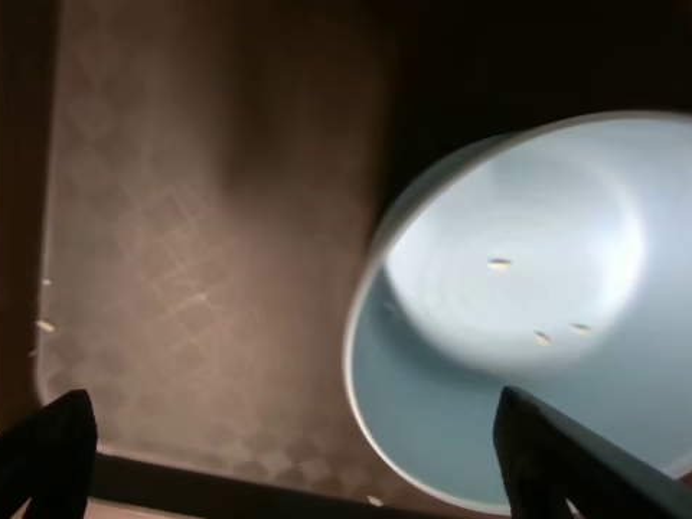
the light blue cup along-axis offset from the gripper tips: 6 cm
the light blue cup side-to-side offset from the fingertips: right by 12 cm
